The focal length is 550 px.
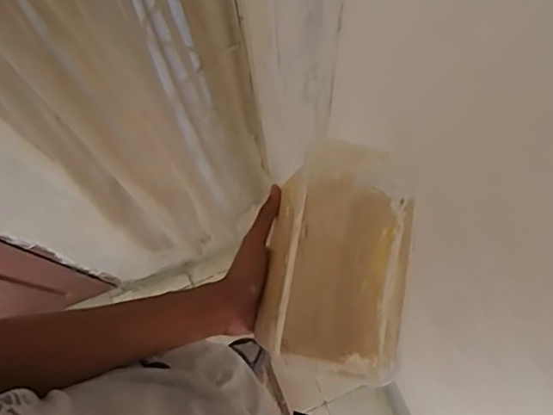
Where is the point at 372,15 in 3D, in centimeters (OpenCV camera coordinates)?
(15.7, -31.3, 89.3)

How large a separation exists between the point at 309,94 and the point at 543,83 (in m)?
0.647

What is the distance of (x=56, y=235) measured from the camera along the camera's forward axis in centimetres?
133.4

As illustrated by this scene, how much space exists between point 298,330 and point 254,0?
50.7 centimetres

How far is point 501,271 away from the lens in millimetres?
592

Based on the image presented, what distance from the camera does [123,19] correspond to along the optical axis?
73.5 cm

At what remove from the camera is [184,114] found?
1028 mm

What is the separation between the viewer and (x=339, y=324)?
0.534 metres

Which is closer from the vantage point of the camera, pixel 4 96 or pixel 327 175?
pixel 327 175

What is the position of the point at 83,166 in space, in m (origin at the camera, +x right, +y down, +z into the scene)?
(-0.358, -0.076, 1.059)

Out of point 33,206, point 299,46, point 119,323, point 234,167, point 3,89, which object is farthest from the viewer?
point 234,167

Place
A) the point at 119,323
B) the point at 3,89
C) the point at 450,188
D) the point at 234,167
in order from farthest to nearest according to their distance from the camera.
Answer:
the point at 234,167 → the point at 3,89 → the point at 450,188 → the point at 119,323

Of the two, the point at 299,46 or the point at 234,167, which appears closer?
the point at 299,46

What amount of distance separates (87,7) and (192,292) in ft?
1.251

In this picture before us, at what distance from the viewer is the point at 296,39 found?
933 millimetres

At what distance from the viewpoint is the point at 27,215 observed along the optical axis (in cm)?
117.4

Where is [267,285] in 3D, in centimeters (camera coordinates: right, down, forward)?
(-0.9, 7.8, 55.5)

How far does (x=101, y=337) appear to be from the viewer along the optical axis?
1.686 ft

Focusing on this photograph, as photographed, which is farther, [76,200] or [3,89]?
[76,200]

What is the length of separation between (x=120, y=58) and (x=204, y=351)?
1.464 feet

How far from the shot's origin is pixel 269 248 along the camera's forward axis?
1.874ft

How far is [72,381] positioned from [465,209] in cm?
42.7

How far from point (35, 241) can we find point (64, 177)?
0.334 m
